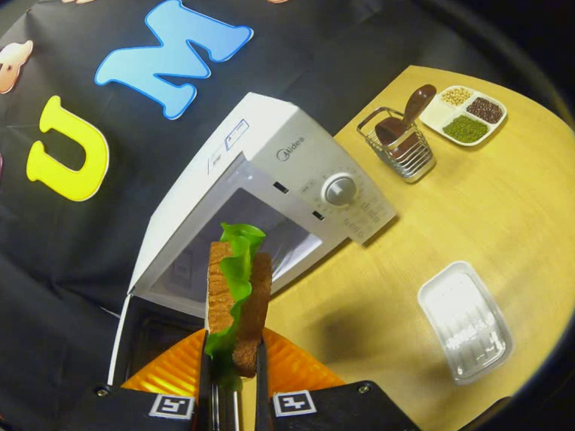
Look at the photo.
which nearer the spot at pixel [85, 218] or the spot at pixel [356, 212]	spot at pixel [356, 212]
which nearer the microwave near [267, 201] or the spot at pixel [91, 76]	microwave near [267, 201]
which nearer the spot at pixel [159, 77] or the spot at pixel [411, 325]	spot at pixel [411, 325]
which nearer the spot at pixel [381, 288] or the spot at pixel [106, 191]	spot at pixel [381, 288]
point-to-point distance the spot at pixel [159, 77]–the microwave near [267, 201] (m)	0.469
